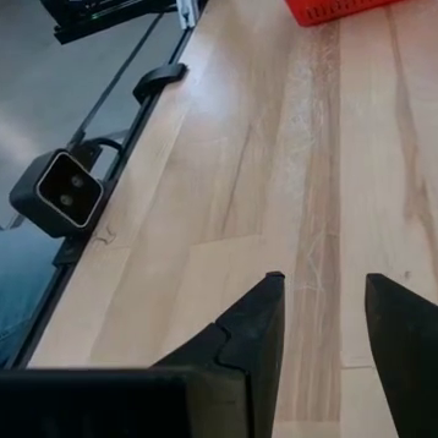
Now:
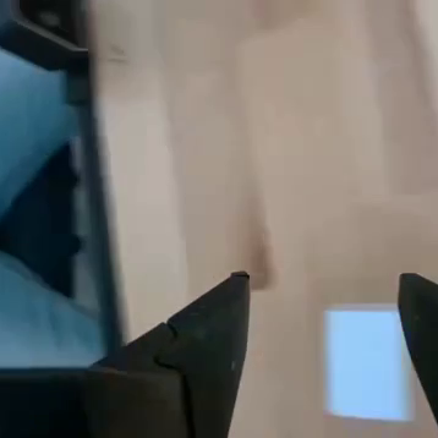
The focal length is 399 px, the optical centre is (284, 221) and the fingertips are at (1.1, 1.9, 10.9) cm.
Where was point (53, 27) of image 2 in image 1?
[64, 206]
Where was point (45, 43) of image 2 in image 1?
[55, 216]
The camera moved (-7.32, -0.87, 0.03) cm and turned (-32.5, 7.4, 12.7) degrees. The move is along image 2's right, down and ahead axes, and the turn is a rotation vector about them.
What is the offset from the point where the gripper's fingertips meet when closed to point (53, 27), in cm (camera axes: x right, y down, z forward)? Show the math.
Match in image 1: (64, 206)
Lens distortion: small
Corrected for the turn = (64, 206) rotated by (32.5, -7.4, -12.7) degrees = (-84, 10)
Disparity in x = -84 - 53 = -137 px
Pixels from centre = -84 - 284 = -368 px
Depth = (focal length × move right - pixels from centre × move ahead) / disparity = (399 × (-7.32) - (-368) × 0.03) / (-137) = (-2920.68 - (-11.04)) / (-137) = -2909.64 / (-137) = 21.2 cm
Right of the camera ≈ -12.5 cm
Down from the camera ≈ -10.5 cm
Offset = (right, down, depth) - fingertips = (-12.5, -10.5, 21.2) - (1.1, 1.9, 10.9) = (-13.6, -12.4, 10.3) cm
Between the fingers? no
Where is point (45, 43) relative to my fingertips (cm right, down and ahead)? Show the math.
Match in image 1: (55, 216)
Lens distortion: small
Corrected for the turn = (55, 216) rotated by (32.5, -7.4, -12.7) degrees = (-87, 26)
Disparity in x = -87 - 45 = -132 px
Pixels from centre = -87 - 284 = -371 px
Depth = (focal length × move right - pixels from centre × move ahead) / disparity = (399 × (-7.32) - (-371) × 0.03) / (-132) = (-2920.68 - (-11.13)) / (-132) = -2909.55 / (-132) = 22.0 cm
Right of the camera ≈ -13.3 cm
Down from the camera ≈ -10.0 cm
Offset = (right, down, depth) - fingertips = (-13.3, -10.0, 22.0) - (1.1, 1.9, 10.9) = (-14.4, -11.9, 11.1) cm
Between the fingers? no
